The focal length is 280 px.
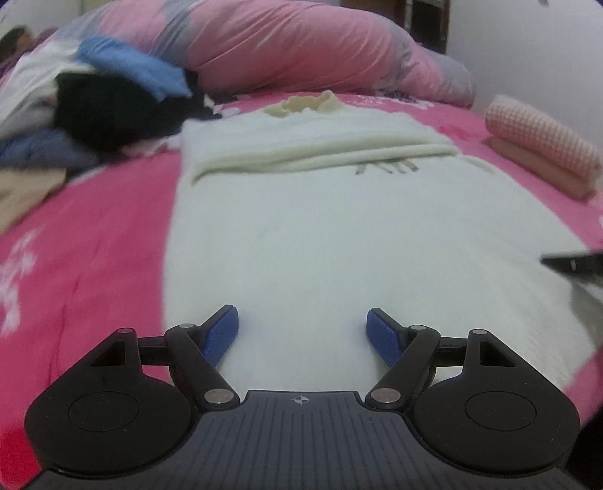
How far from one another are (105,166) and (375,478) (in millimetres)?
489

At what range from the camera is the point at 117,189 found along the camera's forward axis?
11.45 inches

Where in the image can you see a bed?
(112, 241)

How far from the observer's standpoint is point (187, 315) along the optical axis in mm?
145

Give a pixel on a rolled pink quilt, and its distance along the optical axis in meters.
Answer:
(286, 41), 0.522 meters

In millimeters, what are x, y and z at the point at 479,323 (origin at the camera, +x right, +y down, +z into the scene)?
(108, 46, 144)

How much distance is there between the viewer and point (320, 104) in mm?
490

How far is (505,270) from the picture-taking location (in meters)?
0.179

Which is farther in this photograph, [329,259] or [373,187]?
[373,187]

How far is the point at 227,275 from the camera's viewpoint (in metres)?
0.174

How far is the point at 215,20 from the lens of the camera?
17.37 inches

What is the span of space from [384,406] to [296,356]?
0.261ft

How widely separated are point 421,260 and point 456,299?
4.1 cm

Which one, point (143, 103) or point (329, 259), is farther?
point (143, 103)

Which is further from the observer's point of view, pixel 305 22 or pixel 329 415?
pixel 305 22

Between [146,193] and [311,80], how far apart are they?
561 millimetres

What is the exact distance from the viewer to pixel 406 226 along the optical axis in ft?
0.730

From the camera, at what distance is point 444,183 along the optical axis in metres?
0.292

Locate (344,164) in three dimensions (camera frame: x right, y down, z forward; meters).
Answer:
(0.050, -0.099, 0.323)
